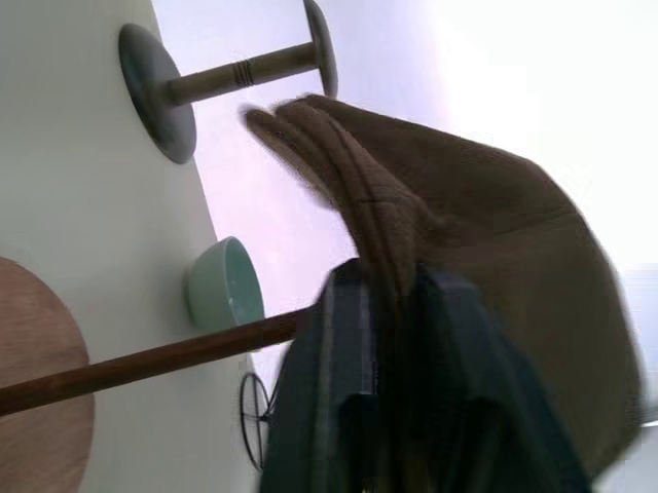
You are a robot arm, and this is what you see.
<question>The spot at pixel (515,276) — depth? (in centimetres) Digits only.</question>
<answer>11.6</answer>
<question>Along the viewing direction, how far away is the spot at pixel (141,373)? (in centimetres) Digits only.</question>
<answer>13.1</answer>
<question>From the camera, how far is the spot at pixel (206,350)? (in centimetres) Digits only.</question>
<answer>12.8</answer>
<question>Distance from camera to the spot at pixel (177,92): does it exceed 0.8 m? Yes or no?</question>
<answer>No</answer>
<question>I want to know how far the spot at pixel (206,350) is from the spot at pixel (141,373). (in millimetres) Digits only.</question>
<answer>24</answer>
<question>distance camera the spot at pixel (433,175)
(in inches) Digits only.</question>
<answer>5.4</answer>
